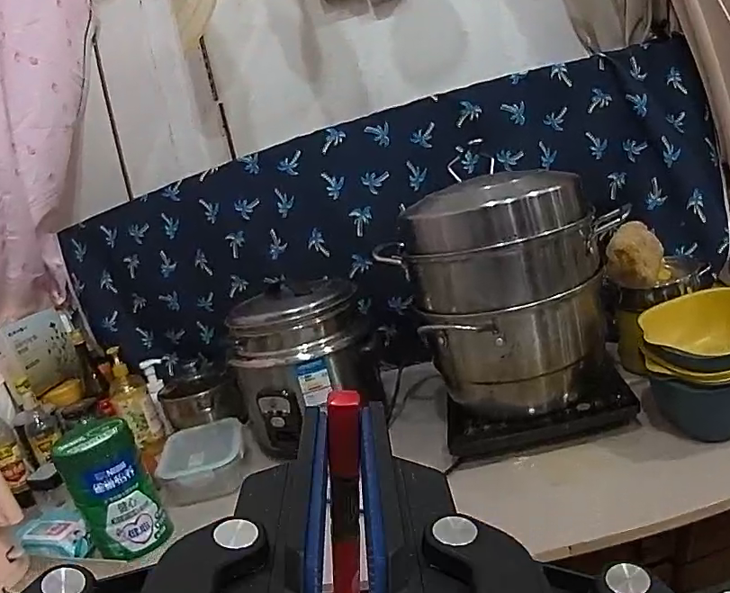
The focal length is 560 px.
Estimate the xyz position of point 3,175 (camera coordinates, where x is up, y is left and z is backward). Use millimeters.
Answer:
(248, 741, -953)

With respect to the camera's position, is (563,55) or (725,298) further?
(563,55)

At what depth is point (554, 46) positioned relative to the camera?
105.8 cm

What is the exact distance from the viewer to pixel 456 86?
110.0cm

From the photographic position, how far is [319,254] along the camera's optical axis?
1.099m

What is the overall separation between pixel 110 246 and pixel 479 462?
0.909m

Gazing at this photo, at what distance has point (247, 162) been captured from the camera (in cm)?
107.1

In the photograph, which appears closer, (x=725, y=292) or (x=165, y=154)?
(x=725, y=292)

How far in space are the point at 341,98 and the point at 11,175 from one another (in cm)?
72.3

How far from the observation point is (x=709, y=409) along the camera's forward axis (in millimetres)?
589

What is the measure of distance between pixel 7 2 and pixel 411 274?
105.5 cm

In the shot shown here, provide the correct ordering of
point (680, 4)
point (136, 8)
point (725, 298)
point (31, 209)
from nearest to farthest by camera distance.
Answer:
1. point (725, 298)
2. point (680, 4)
3. point (31, 209)
4. point (136, 8)

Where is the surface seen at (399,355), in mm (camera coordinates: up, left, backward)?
(-125, -72, -1171)

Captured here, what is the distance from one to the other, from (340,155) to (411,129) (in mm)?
145

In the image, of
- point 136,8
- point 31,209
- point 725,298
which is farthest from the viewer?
point 136,8

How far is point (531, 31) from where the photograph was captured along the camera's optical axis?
1055 millimetres

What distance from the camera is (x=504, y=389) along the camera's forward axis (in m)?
0.740

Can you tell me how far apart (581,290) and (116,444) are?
2.165ft

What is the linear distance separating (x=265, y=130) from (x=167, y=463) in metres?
0.721

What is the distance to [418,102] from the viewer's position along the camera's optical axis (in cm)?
100.3

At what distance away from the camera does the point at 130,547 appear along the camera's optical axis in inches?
26.64

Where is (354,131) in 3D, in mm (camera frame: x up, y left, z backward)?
(313, 19, -1030)
